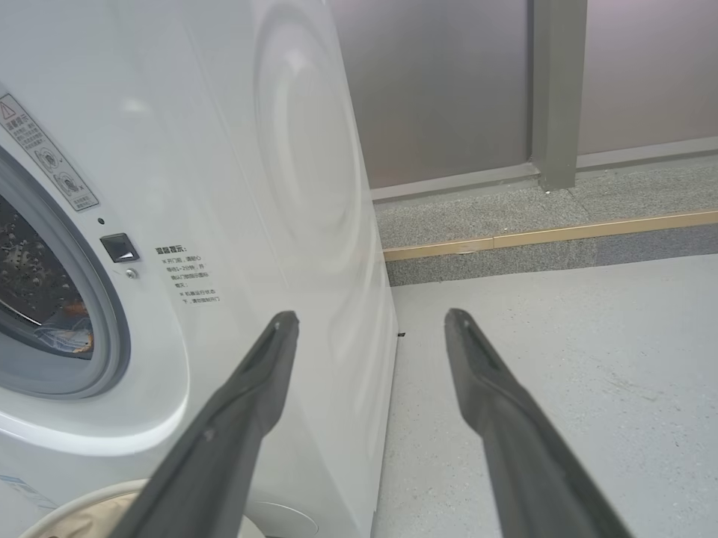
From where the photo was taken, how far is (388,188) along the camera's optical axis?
1199mm

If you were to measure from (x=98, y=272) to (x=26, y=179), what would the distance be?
0.082 meters

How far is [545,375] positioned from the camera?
687 millimetres

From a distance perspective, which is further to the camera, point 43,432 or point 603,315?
point 603,315

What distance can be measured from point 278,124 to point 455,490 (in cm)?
55.6

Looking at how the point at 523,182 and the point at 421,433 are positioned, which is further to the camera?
the point at 523,182

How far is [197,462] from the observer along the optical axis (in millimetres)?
65

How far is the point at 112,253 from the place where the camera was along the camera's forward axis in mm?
286

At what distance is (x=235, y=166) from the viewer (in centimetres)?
26.1

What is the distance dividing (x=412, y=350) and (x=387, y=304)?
131mm

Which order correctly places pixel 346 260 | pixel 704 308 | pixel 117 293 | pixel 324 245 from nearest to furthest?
pixel 117 293, pixel 324 245, pixel 346 260, pixel 704 308

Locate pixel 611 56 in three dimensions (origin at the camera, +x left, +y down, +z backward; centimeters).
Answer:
(-63.2, -53.5, -87.9)

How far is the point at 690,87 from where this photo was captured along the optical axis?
869 mm

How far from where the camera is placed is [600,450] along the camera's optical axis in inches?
21.72

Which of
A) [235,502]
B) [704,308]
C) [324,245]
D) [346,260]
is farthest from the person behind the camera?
[704,308]

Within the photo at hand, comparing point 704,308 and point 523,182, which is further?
point 523,182

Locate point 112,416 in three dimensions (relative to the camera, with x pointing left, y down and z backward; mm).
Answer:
(286, 172, -431)

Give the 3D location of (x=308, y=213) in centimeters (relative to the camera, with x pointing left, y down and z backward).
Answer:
(5.2, -5.8, -38.4)

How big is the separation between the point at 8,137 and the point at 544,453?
349mm

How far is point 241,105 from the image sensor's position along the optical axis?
10.70 inches

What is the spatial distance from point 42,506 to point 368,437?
576 mm

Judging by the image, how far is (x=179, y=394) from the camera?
1.209 ft

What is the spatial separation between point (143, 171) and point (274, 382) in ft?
0.643
